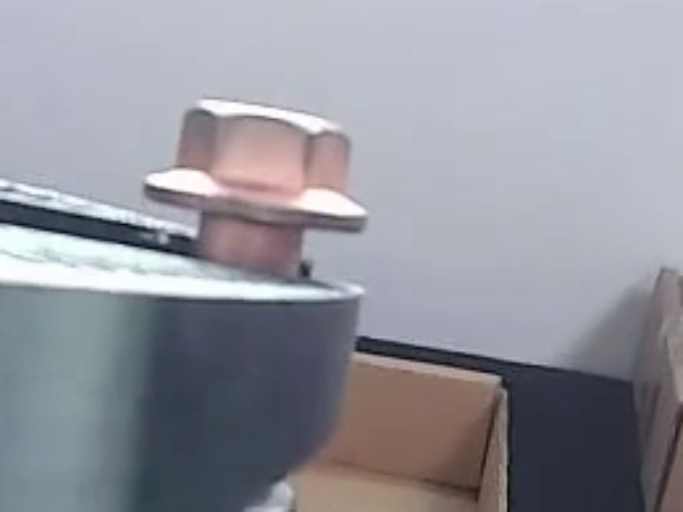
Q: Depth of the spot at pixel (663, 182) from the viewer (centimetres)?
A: 53.4 centimeters.
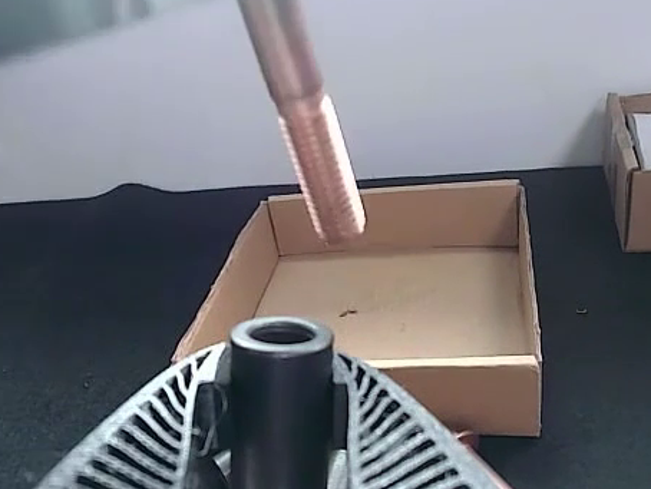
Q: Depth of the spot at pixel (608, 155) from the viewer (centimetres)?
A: 43.9 centimeters.
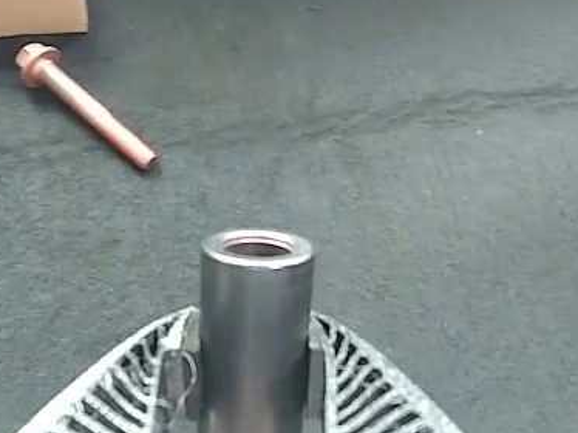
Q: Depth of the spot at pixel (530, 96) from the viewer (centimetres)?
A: 34.6 centimeters.
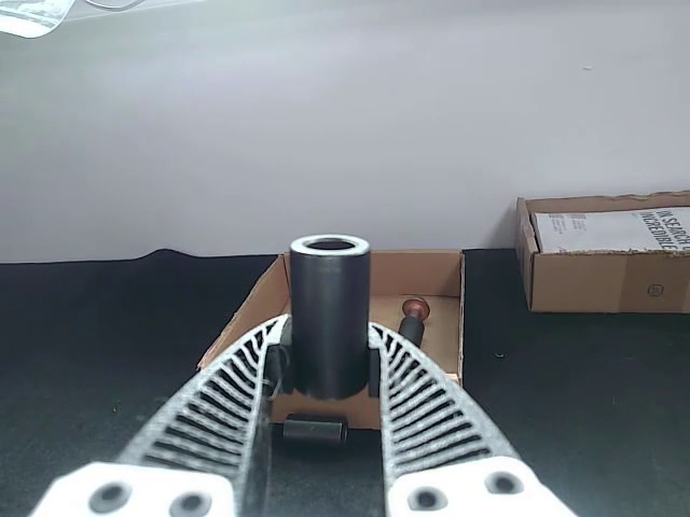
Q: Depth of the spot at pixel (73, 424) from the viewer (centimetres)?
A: 35.0 centimeters.
